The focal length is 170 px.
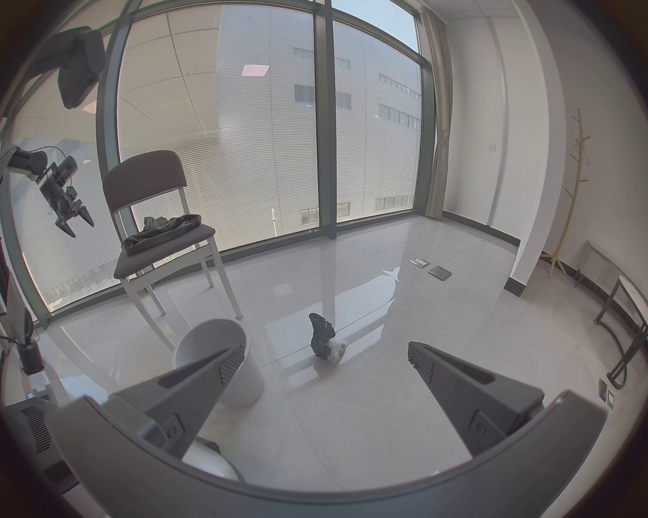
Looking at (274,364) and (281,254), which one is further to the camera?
(281,254)

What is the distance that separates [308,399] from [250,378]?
0.201 metres

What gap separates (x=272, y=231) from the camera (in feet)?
4.561

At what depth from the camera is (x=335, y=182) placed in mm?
1304

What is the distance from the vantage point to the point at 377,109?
132.6 centimetres

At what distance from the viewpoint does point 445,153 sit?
5.407 ft

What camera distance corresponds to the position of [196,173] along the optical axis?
0.918 metres

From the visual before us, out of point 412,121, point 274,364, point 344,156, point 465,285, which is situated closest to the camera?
point 274,364

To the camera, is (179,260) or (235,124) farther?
(235,124)

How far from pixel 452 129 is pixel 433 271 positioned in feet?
6.617

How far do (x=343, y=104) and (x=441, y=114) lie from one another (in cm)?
130.5

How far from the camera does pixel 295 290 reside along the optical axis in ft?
3.104

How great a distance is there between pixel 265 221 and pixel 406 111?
195.7 cm

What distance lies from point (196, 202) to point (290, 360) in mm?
1132

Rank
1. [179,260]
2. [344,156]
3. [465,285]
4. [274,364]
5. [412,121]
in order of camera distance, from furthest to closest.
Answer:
[412,121]
[344,156]
[465,285]
[274,364]
[179,260]

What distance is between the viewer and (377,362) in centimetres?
57.7

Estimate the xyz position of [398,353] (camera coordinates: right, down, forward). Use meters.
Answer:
(0.290, 0.364, 0.597)

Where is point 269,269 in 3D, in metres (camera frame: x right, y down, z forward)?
(-0.359, 0.068, 1.125)

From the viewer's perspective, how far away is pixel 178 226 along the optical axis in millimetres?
540

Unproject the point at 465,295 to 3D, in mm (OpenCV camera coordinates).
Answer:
(823, 212, 828)

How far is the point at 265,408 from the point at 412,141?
2.612 metres

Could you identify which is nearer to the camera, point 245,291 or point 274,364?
point 274,364

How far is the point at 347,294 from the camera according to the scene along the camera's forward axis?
906 mm
